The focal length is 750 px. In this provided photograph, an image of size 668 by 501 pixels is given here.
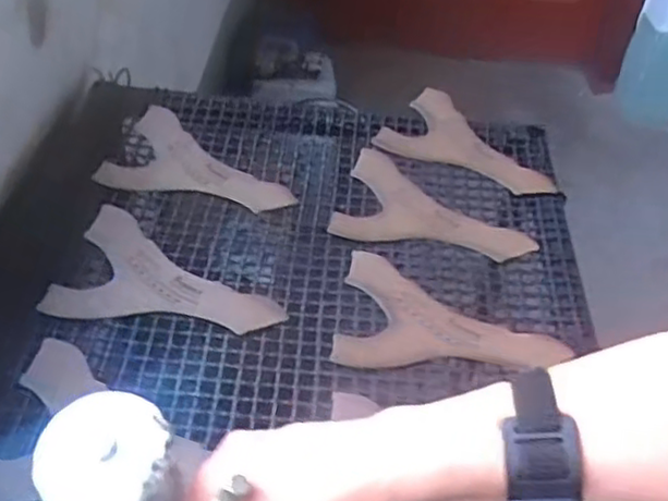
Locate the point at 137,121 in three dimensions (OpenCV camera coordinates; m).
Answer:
(-0.240, -0.158, 0.930)

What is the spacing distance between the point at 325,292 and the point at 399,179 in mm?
206

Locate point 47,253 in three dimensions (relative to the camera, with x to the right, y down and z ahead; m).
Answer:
(-0.285, 0.003, 0.756)

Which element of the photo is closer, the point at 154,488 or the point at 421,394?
the point at 154,488

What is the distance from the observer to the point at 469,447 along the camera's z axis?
36.2 cm

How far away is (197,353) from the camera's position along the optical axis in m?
0.70

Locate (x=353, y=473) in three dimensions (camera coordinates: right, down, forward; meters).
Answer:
(0.010, 0.110, 0.373)

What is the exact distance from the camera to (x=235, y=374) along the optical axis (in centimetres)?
67.9

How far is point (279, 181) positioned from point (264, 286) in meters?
0.17

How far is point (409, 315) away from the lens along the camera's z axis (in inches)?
29.40

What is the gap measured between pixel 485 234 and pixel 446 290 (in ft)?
0.32

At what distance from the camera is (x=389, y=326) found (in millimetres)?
734

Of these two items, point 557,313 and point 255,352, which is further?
point 557,313

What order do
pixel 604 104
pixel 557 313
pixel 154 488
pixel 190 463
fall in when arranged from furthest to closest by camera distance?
pixel 604 104
pixel 557 313
pixel 190 463
pixel 154 488

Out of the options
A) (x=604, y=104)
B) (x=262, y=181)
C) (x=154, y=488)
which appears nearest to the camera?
(x=154, y=488)

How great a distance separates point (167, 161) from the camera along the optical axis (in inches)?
35.07

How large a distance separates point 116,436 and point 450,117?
28.04 inches

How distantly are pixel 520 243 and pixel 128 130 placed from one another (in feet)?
1.59

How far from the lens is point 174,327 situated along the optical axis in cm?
71.5

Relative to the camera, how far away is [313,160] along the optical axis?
3.001ft

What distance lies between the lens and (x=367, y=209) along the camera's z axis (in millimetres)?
865

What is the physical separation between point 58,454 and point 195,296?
36.3 centimetres

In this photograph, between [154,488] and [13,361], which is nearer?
[154,488]
